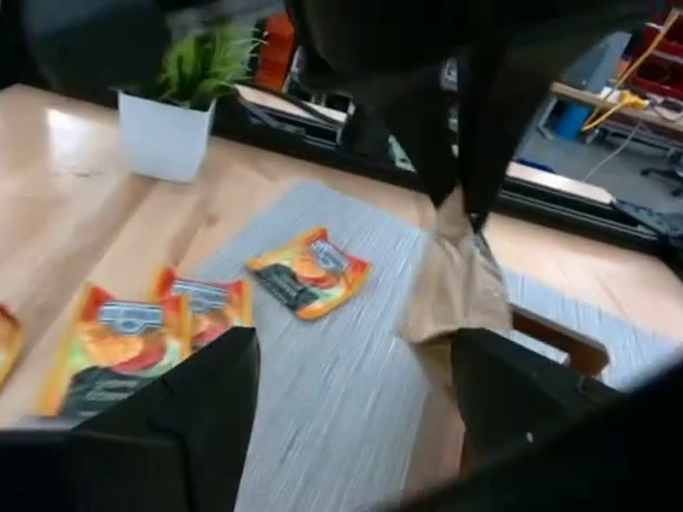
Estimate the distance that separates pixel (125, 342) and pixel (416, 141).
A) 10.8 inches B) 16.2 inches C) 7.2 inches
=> C
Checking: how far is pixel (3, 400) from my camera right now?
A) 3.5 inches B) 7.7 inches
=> B
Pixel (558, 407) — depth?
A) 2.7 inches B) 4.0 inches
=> A
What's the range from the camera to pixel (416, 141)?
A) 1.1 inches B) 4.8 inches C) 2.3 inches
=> B
